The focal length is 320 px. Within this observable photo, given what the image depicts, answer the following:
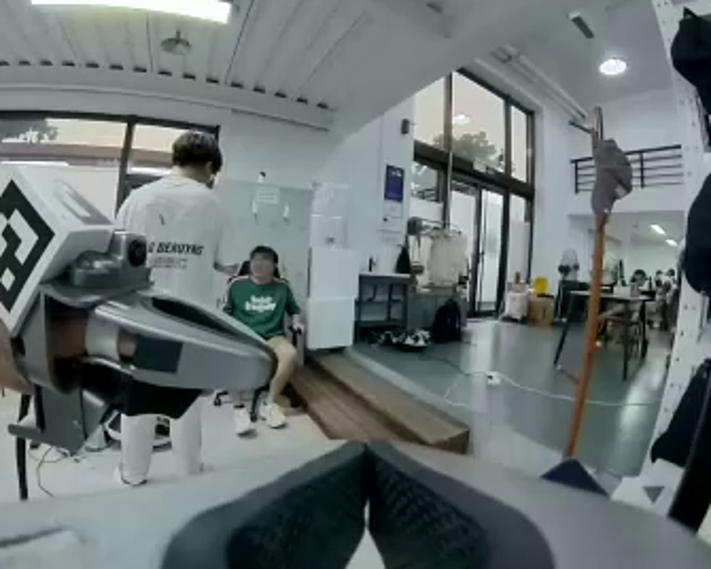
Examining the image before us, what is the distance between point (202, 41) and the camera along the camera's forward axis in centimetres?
209.9

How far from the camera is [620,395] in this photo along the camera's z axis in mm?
1997

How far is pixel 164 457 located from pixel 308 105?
345.5cm

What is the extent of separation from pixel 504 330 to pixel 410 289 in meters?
1.692

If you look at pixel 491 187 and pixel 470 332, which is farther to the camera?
pixel 491 187

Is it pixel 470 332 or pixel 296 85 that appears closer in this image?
pixel 296 85

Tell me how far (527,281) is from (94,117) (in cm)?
682.9

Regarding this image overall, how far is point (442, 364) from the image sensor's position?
2.832 m

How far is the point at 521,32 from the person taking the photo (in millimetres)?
1476

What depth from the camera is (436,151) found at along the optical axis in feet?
14.207

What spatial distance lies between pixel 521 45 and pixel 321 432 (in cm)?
575.6

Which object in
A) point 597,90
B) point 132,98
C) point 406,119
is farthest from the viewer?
point 597,90

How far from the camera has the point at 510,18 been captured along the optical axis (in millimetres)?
1397

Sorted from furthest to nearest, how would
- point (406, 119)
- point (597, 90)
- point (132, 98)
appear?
point (597, 90) > point (406, 119) > point (132, 98)

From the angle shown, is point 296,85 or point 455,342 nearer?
point 296,85

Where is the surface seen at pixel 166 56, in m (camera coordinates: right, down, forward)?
(-1.688, -2.002, 2.245)

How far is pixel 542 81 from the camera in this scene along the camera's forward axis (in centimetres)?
451.5

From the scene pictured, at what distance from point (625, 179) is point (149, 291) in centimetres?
115.6

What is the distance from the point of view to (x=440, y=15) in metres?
1.729

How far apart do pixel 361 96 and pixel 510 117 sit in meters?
3.675

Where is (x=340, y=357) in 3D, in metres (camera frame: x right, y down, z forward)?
(-0.150, 0.730, 3.137)

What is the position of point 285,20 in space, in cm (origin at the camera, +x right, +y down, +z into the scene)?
(-52.6, -191.0, 190.3)

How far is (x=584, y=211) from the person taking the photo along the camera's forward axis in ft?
17.933
